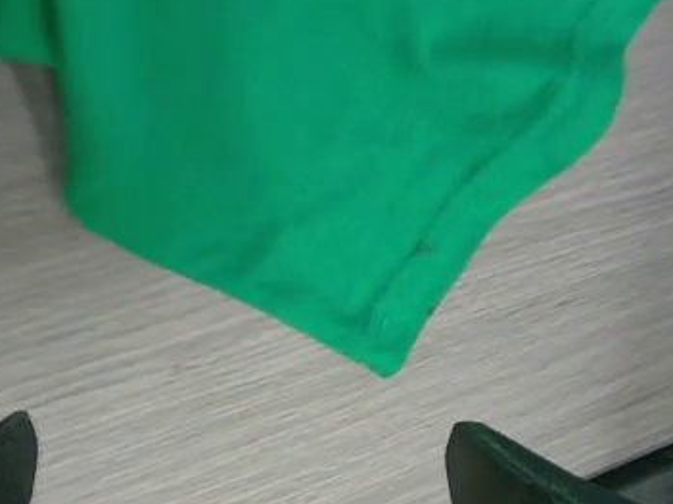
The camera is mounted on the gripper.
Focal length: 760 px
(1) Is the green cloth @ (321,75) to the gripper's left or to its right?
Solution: Right.
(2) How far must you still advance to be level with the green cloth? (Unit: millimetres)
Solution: 98 millimetres.
